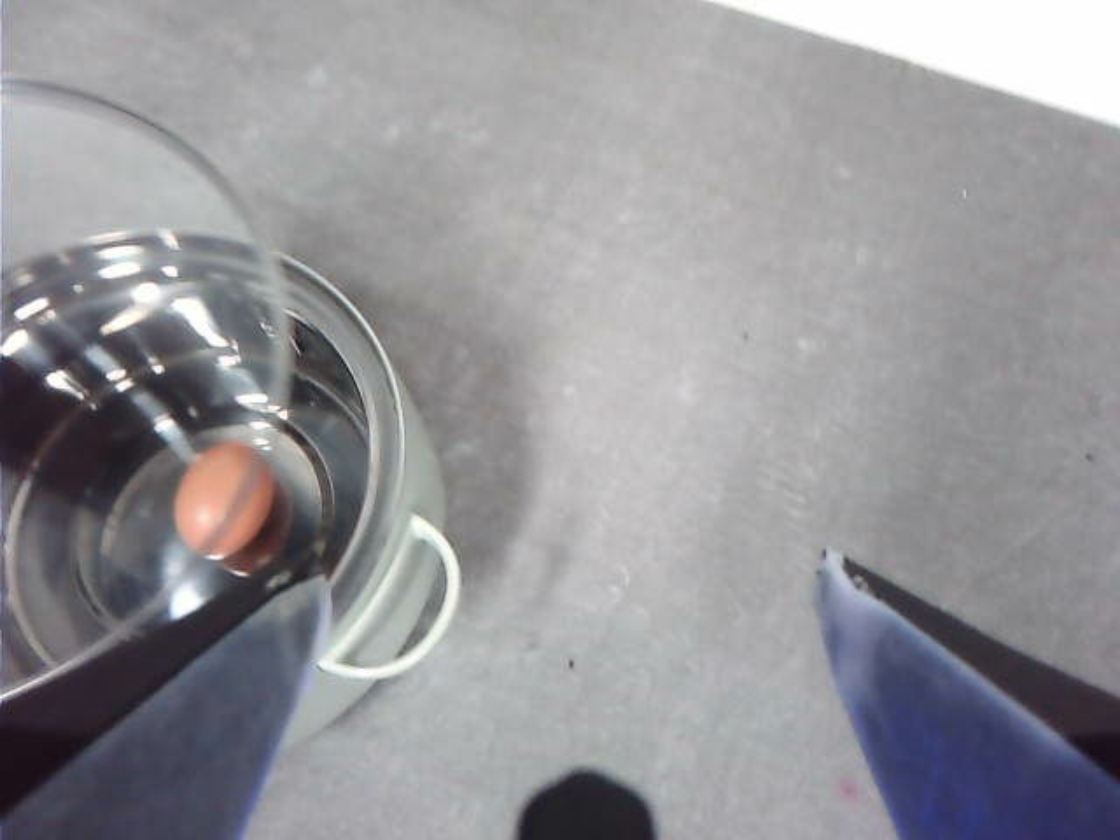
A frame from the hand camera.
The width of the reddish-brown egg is 0.04m.
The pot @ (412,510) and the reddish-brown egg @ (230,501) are 0.11m apart.
